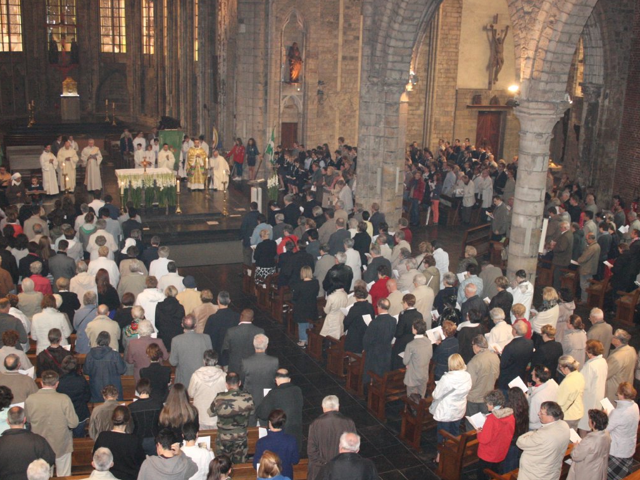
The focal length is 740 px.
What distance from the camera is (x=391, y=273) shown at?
39.9 ft

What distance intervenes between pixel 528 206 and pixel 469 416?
20.6 feet

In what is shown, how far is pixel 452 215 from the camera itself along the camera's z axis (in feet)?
69.6

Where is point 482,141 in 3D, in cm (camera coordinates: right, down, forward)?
(654, -396, 2976)

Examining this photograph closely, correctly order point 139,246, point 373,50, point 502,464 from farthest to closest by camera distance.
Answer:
1. point 373,50
2. point 139,246
3. point 502,464

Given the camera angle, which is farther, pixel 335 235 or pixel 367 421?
pixel 335 235

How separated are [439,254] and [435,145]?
1648cm

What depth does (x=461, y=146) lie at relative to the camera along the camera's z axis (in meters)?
26.6

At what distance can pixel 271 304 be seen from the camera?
14.1 m

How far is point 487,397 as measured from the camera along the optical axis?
7.69m

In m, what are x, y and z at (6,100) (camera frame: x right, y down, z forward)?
(-14.27, -6.35, 34.32)

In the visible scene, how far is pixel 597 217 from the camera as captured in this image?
17725mm

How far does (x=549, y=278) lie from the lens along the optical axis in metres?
15.7

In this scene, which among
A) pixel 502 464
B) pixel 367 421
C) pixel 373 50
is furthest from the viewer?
pixel 373 50

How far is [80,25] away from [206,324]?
96.3ft

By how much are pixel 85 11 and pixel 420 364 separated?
103ft

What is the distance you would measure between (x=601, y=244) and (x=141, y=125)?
25.0 meters

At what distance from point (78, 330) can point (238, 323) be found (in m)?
2.14

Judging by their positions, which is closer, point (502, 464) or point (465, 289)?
point (502, 464)

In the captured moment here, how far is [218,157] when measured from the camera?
2256 cm

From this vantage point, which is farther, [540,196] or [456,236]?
[456,236]

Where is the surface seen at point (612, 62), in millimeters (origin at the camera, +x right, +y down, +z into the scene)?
(8056, -4892, 20311)

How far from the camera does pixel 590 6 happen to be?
12.7 m
